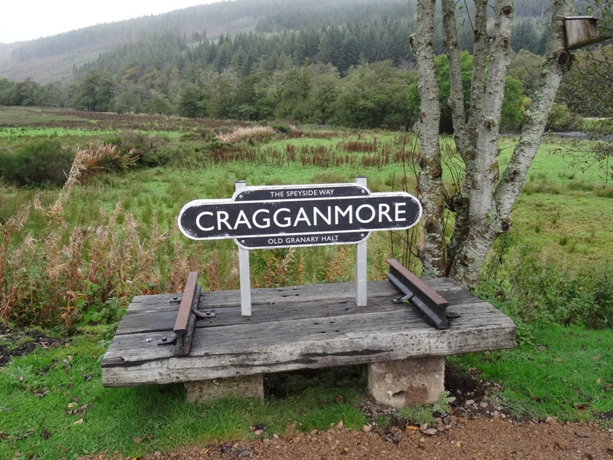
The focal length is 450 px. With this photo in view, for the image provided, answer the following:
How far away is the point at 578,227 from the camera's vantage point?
887 cm

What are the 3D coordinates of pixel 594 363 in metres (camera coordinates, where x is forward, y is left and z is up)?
(3.21, -2.06, -0.96)

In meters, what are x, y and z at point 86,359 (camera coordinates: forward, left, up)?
(3.22, 1.58, -0.93)

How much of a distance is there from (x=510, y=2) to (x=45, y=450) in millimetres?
4147

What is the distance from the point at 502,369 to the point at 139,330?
2419 mm

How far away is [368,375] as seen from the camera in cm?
274

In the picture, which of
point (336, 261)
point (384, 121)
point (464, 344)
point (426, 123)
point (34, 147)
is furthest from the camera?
point (384, 121)

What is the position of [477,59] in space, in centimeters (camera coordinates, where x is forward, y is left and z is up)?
(399, -152, 151)

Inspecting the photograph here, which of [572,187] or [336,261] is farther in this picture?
[572,187]

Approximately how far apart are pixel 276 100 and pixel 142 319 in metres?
44.4

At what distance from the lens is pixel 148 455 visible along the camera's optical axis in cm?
229

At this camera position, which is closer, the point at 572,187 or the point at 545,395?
the point at 545,395

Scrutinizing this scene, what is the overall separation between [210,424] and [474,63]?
11.8ft

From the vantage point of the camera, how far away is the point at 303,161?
51.7 ft

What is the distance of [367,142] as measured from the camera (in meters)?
22.5

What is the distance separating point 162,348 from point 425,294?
1.57m

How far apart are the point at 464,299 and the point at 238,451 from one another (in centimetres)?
173

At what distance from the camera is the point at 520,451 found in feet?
7.66

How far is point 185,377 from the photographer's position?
232 cm

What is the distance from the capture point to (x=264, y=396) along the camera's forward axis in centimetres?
277

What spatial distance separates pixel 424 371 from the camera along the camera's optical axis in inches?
105

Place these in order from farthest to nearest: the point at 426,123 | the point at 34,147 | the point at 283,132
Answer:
1. the point at 283,132
2. the point at 34,147
3. the point at 426,123

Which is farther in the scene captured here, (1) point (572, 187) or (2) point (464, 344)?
(1) point (572, 187)
